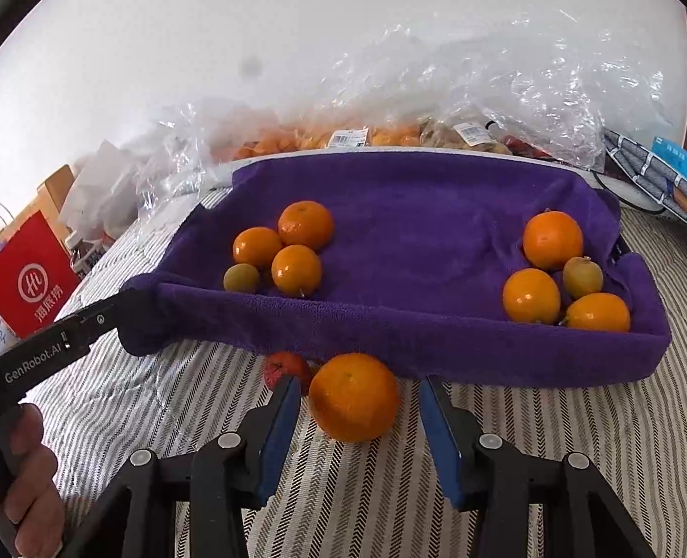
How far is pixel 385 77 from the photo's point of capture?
35.7 centimetres

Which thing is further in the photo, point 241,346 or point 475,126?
point 475,126

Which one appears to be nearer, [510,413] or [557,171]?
[510,413]

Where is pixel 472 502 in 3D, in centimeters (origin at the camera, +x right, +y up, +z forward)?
(3.1, -5.5, 5.6)

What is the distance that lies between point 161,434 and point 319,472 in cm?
9.8

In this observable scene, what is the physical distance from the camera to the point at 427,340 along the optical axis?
128mm

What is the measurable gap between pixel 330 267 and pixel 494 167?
184 mm

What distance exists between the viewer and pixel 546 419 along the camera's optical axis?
0.114 m

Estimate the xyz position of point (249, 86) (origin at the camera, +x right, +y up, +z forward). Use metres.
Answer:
(-0.159, 0.323, 0.422)

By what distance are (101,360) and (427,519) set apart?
258mm

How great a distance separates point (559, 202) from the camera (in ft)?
0.714

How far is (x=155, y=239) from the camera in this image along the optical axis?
322 millimetres

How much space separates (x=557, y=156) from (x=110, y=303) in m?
0.405

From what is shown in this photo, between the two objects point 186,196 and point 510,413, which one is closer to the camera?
point 510,413

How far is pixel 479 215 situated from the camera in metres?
0.223

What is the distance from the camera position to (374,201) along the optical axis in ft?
0.893

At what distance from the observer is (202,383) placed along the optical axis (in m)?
0.164

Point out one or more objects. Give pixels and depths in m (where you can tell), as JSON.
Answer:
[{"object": "small red fruit", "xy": [284, 366]}, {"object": "purple towel-lined tray", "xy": [404, 344], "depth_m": 0.133}, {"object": "bagged fruit", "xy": [354, 137], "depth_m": 0.363}, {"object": "loose orange", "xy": [354, 397], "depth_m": 0.116}]
